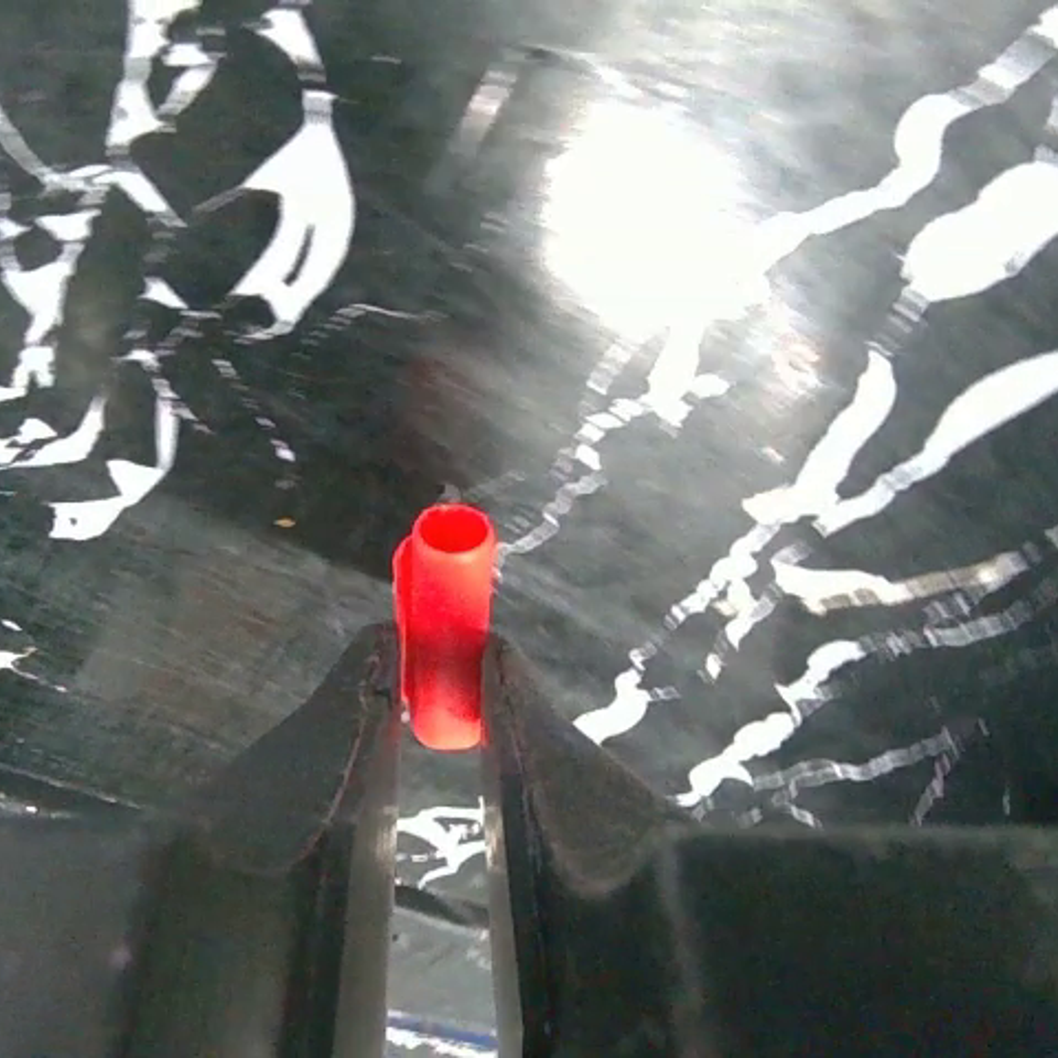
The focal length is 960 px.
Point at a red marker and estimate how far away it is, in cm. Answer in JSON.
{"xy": [448, 552], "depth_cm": 12.4}
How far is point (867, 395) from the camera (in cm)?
13.7
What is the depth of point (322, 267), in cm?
12.0
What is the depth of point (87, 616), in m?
0.163
